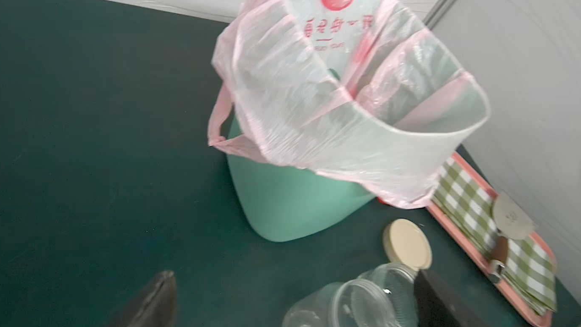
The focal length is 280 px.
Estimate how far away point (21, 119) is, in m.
0.35
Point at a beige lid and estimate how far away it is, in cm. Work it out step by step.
Position in the image: (407, 246)
Endpoints: (383, 234), (431, 252)
Size in the image = √((431 − 383)² + (252 − 234)²) = 51 px
Physical size ≈ 8.7 cm
Distance from the camera = focal length × physical size ÷ size in the image = 280 × 8.7 ÷ 51 = 47.8 cm
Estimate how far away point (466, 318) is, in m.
0.07
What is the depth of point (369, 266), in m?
0.43
